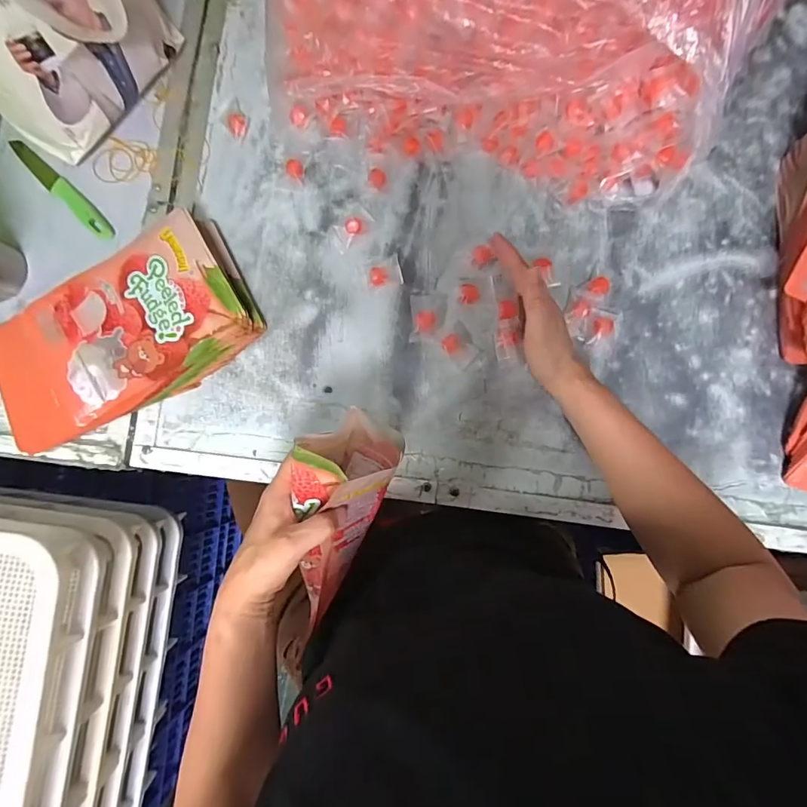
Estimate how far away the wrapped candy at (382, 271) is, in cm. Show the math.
Edge pixels: (365, 275), (401, 269)
Actual span ≈ 4.3 cm
Span in the image = √((401 - 365)² + (275 - 269)²) = 36 px
Focal length ≈ 450 px
Distance from the camera = focal length · actual span / span in the image = 450 · 4.3 / 36 = 53.8 cm
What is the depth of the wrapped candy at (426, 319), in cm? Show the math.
Edge pixels: (428, 293), (428, 339)
Actual span ≈ 5.3 cm
Span in the image = 339 - 293 = 46 px
Distance from the camera = focal length · actual span / span in the image = 450 · 5.3 / 46 = 51.8 cm
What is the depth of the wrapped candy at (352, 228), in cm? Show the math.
Edge pixels: (335, 243), (373, 218)
Actual span ≈ 5.4 cm
Span in the image = √((373 - 335)² + (243 - 218)²) = 45 px
Distance from the camera = focal length · actual span / span in the image = 450 · 5.4 / 45 = 54.0 cm
